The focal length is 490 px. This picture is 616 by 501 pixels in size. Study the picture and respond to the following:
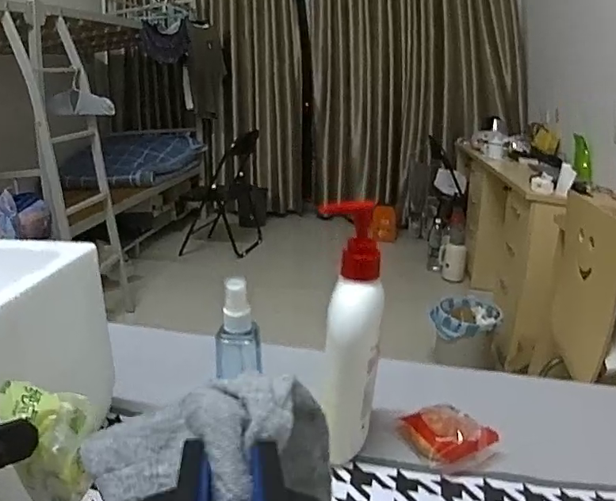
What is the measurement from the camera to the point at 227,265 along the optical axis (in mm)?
2885

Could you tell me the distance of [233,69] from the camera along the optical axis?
145.25 inches

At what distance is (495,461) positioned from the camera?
14.28 inches

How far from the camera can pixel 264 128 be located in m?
3.804

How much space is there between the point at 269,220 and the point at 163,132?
110.1 centimetres

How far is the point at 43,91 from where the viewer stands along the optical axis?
1.694 m

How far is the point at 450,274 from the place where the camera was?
278.1 centimetres

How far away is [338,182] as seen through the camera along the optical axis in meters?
3.846

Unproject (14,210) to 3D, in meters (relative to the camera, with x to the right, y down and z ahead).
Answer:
(-1.024, -0.177, 1.501)

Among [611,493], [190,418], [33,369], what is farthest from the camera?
[611,493]

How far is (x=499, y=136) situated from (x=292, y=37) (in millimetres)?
1732

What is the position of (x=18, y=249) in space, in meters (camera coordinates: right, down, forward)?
(-0.238, -0.008, 0.353)

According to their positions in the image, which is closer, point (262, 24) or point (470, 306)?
point (470, 306)

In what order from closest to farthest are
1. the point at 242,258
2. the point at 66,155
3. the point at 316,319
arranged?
1. the point at 316,319
2. the point at 242,258
3. the point at 66,155

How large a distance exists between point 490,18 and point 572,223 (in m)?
2.848

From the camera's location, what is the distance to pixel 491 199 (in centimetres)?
248.1

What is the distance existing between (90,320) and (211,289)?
221.9cm

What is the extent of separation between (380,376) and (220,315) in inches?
73.02

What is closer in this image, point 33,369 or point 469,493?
point 33,369

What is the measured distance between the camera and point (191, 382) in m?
0.458

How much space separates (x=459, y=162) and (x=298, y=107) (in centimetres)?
130.0

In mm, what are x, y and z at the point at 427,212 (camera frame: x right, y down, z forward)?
(853, -287, 3392)

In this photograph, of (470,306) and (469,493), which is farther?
(470,306)
